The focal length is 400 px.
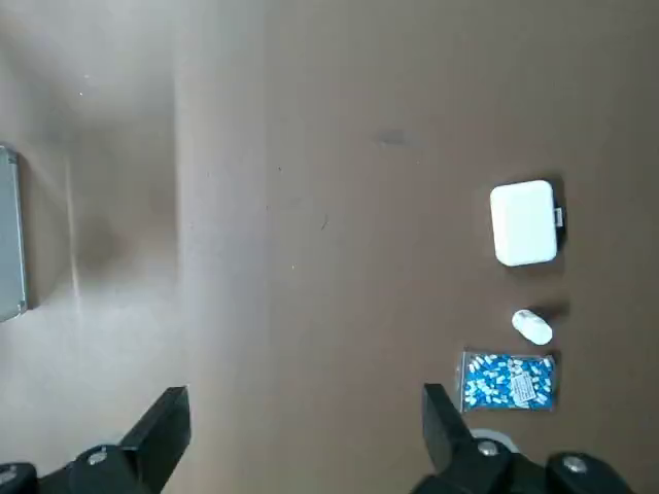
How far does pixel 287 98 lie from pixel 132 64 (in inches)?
8.71

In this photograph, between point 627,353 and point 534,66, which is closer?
point 534,66

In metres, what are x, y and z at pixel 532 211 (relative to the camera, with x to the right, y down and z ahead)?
(0.262, -0.048, 0.514)

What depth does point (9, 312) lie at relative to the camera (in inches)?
22.40

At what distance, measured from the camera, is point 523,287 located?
565mm

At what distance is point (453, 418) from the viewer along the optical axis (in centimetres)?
11.3

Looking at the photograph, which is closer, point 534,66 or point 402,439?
point 534,66

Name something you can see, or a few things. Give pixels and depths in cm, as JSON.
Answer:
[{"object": "small white box", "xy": [523, 222], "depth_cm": 51.7}, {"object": "little white vial", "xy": [532, 326], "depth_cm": 52.6}]

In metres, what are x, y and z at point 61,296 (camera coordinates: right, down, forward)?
(-0.410, 0.073, 0.601)

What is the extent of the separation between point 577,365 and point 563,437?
115mm

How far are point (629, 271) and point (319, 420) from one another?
1.631 feet

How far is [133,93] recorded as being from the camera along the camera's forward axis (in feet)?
1.810

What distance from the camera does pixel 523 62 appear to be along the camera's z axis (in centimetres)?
52.2

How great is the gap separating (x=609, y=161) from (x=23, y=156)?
823 mm

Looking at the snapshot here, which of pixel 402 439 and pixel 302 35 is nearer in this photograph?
pixel 302 35

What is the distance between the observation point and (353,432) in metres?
0.609

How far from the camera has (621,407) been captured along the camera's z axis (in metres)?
0.583

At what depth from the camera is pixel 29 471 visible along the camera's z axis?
9.3 centimetres
